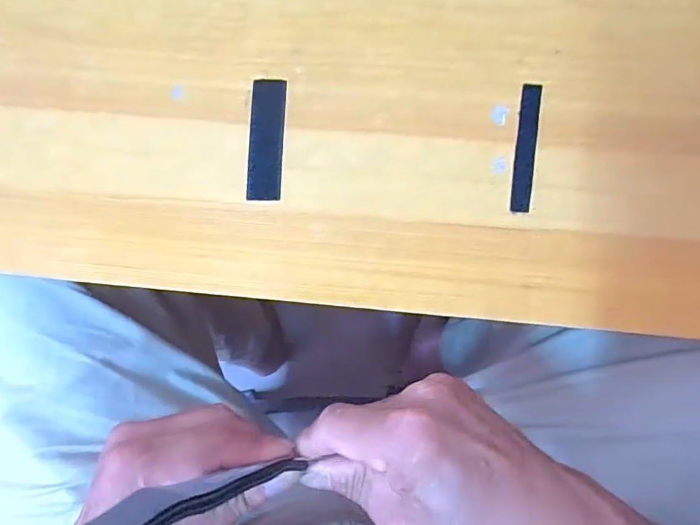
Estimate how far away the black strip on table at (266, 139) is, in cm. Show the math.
Opposite edges: (270, 78), (262, 201)
True size ~ 7.0 cm
Size in the image = sqrt((270 - 262)**2 + (201 - 78)**2) = 123 px
Focal length ~ 490 px
Depth = focal length * true size / size in the image = 490 * 7.0 / 123 = 27.9 cm
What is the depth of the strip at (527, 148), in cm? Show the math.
Opposite edges: (531, 84), (518, 213)
True size ~ 7.1 cm
Size in the image = sqrt((531 - 518)**2 + (213 - 84)**2) = 130 px
Depth = focal length * true size / size in the image = 490 * 7.1 / 130 = 26.8 cm
